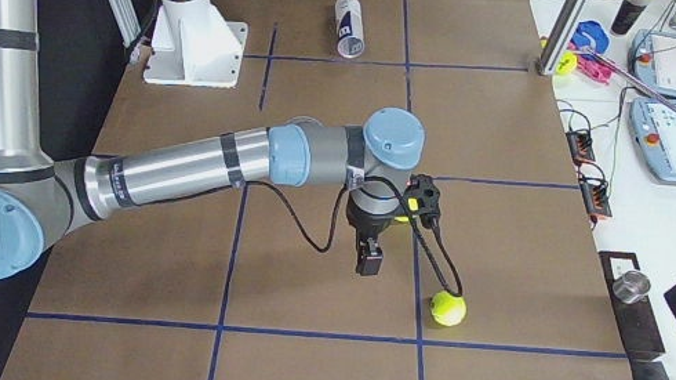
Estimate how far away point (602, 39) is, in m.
1.666
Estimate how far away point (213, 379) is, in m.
0.964
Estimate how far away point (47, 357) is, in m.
0.988
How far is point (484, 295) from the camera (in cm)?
106.0
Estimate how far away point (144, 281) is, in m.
1.078
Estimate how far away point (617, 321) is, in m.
1.048
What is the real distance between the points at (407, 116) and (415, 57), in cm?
91.0
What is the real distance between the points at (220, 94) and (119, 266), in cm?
53.8
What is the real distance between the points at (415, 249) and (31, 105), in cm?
79.9
